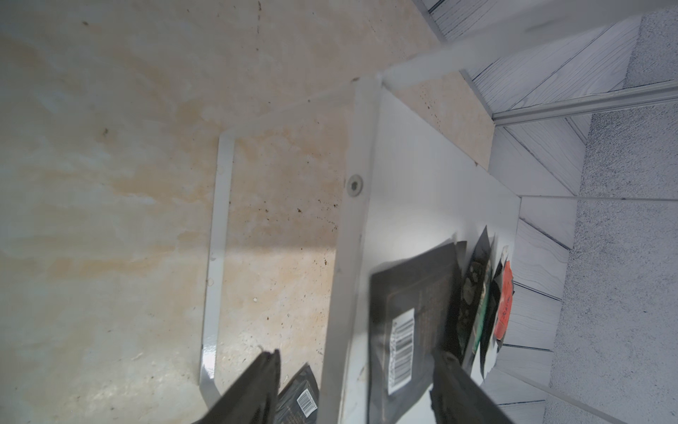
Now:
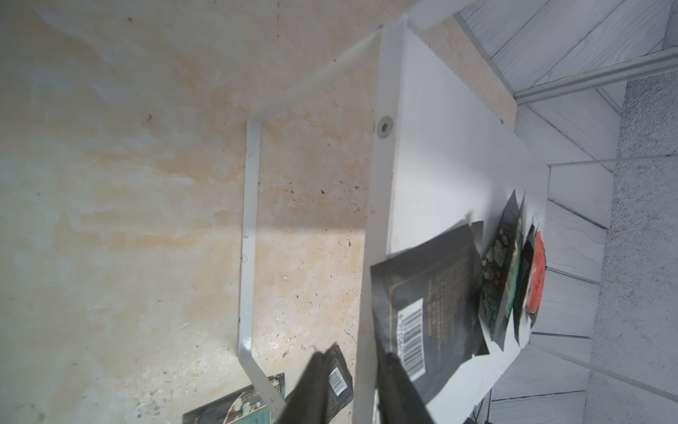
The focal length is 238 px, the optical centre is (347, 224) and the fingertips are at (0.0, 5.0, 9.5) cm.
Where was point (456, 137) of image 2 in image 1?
[429, 188]
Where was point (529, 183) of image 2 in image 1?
[499, 217]
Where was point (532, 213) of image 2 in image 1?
[502, 247]
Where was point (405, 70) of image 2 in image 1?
[378, 130]
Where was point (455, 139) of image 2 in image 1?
[427, 190]
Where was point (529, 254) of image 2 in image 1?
[496, 292]
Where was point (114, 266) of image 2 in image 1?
[54, 296]
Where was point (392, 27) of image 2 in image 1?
[367, 82]
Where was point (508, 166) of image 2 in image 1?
[479, 206]
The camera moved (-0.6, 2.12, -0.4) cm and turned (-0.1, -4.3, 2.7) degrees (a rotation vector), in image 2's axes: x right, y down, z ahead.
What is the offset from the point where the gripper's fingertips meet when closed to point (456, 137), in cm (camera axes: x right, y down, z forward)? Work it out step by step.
Match in image 1: (429, 188)
Lens distortion: small
Corrected for the turn = (429, 188) rotated by (0.1, 4.3, -2.7) degrees = (448, 182)
Shift in y = 182 − 137 = 45 px
Pixels from centre = 182 − 224 = -42 px
Depth = (focal length × move down − pixels from centre × move ahead) / shift = (238 × 2.12 − (-42) × (-0.4)) / 45 = (504.56 − 16.8) / 45 = 487.76 / 45 = 10.8 cm
Right of the camera ≈ 5.0 cm
Down from the camera ≈ -3.7 cm
From the fingertips = (right, down, depth) − fingertips = (5.0, -3.7, 10.8) − (0.0, 5.0, 9.5) = (5.0, -8.7, 1.3) cm
If I closed now, would that point be between the fingertips? no
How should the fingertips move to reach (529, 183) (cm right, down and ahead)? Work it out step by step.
Match in image 1: (499, 217)
Lens distortion: small
Corrected for the turn = (499, 217) rotated by (0.1, 4.3, -2.7) degrees = (525, 208)
Shift in y = 208 − 183 = 25 px
Pixels from centre = 208 − 224 = -16 px
Depth = (focal length × move down − pixels from centre × move ahead) / shift = (238 × 2.12 − (-16) × (-0.4)) / 25 = (504.56 − 6.4) / 25 = 498.16 / 25 = 19.9 cm
Right of the camera ≈ 15.3 cm
Down from the camera ≈ -3.3 cm
From the fingertips = (right, down, depth) − fingertips = (15.3, -3.3, 19.9) − (0.0, 5.0, 9.5) = (15.3, -8.3, 10.4) cm
If I closed now, would that point be between the fingertips? no
